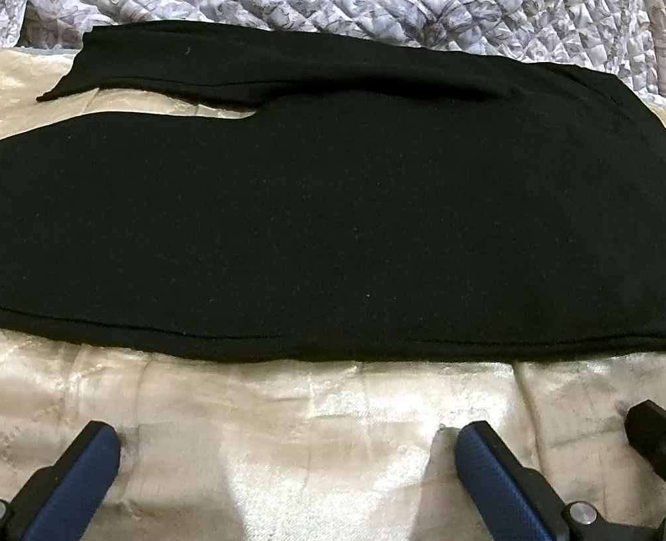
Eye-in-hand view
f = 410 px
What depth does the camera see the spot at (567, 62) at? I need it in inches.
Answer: 17.3in or so.
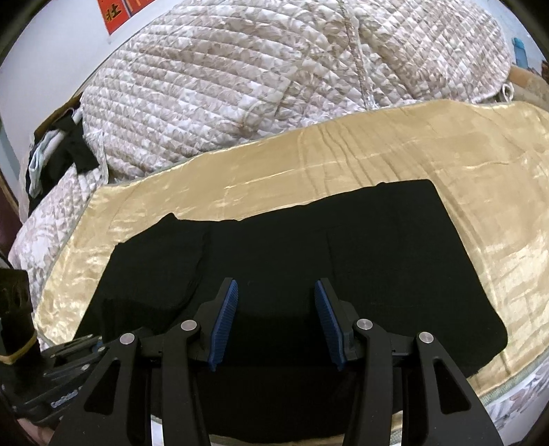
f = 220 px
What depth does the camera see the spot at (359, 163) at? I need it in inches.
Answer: 10.0in or so.
